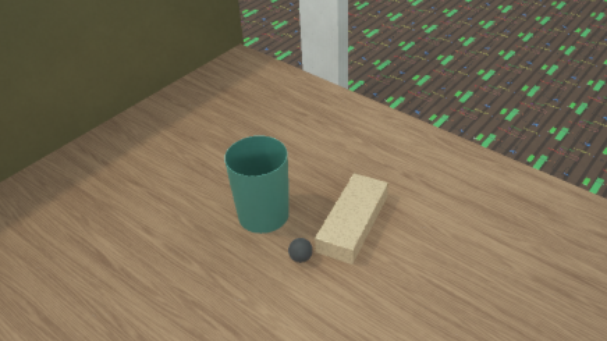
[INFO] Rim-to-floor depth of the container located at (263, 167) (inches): 5.7 inches
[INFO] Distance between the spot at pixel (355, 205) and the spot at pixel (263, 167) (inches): 7.4 inches
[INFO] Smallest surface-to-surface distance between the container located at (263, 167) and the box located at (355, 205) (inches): 3.1 inches
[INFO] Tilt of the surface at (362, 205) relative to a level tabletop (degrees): 0 degrees
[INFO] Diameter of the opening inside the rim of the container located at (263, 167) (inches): 4.2 inches
